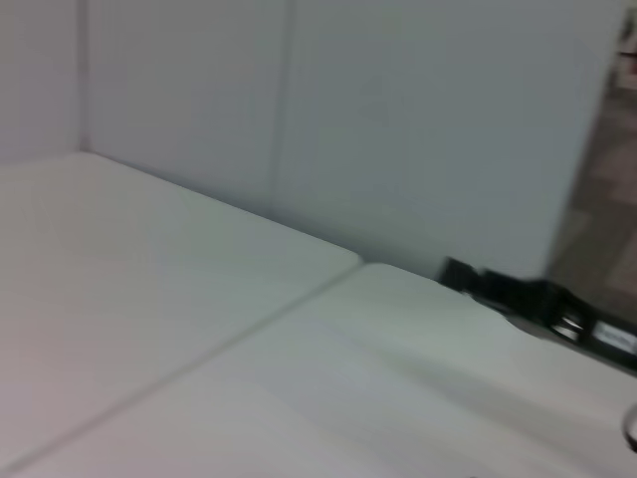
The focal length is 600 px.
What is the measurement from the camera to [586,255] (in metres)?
2.23

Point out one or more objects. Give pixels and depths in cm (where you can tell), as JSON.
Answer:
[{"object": "white tabletop", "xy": [200, 340], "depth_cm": 56.7}, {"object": "black labelled fixture", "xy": [537, 304]}]

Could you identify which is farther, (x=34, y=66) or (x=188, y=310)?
(x=34, y=66)

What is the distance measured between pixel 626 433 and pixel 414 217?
1.089 ft

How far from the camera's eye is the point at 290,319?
61.5 cm

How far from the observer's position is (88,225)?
0.78 metres

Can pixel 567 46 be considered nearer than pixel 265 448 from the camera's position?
No

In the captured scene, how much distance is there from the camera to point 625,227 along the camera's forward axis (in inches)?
97.09

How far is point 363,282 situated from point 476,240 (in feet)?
0.46

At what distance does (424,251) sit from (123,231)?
37.9 cm

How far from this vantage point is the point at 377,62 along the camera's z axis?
0.70 m

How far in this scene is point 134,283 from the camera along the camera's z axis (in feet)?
2.15

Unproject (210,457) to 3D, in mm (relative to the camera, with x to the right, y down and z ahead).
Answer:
(-72, 153, 434)

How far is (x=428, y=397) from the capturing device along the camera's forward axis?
519 mm

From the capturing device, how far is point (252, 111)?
822 millimetres

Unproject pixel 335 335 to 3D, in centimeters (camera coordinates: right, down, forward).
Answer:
(2.4, 9.2, 59.6)

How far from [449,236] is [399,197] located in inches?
3.01

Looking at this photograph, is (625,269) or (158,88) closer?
(158,88)
